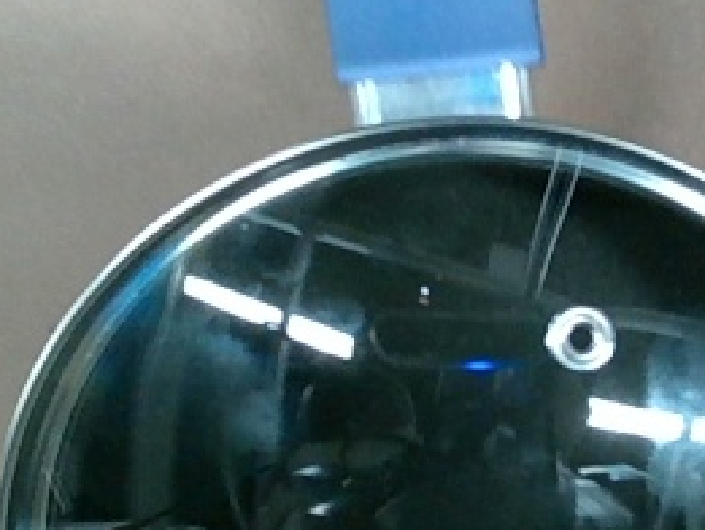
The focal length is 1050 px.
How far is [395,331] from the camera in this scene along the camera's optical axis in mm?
168

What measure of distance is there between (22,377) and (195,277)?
0.129 metres

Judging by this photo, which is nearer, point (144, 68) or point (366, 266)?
point (366, 266)

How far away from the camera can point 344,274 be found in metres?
0.172

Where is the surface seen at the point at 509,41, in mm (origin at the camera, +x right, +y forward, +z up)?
(27, 177, 38)

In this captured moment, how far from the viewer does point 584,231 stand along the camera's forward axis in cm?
16.3

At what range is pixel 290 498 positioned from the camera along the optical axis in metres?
0.175

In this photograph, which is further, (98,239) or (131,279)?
(98,239)

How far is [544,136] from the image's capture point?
16.5cm

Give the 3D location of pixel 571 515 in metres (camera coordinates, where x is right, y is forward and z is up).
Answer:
(0.034, 0.160, -0.039)

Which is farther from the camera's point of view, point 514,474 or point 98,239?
point 98,239

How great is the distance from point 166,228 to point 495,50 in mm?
62

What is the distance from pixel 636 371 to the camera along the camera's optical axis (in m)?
0.160

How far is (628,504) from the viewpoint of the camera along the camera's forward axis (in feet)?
0.524

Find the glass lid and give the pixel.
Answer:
[533, 404]

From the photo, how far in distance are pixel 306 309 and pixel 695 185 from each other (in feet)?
0.216

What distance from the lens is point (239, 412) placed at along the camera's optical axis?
18.0cm

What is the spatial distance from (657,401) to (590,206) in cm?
3.3
